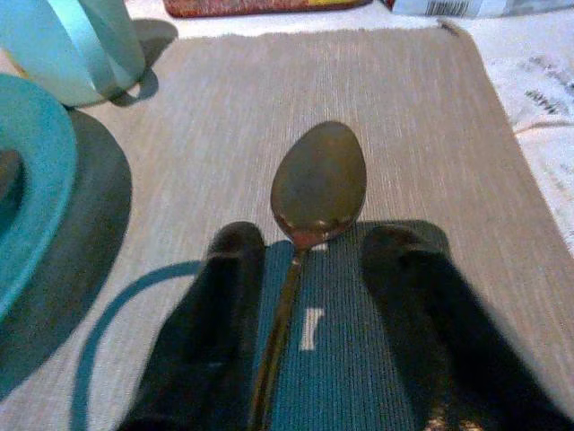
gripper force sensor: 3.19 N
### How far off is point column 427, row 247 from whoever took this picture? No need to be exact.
4 in

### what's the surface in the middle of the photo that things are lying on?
a beige cloth placemat

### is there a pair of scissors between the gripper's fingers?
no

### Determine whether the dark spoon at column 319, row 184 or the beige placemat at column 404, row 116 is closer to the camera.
The dark spoon

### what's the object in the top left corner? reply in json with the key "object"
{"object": "mug"}

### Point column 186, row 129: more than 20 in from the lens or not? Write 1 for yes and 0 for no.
0

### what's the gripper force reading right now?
3.19 N

